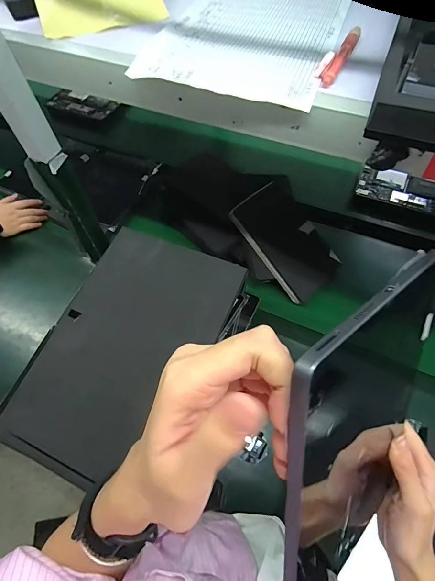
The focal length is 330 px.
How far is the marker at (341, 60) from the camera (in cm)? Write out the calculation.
Edge pixels: (360, 29), (321, 86)
True size across the line of sight: about 7.8 cm
Size in the image = sqrt((360 - 321)^2 + (86 - 29)^2) = 69 px
Depth = focal length * true size / size in the image = 330 * 7.8 / 69 = 37.3 cm
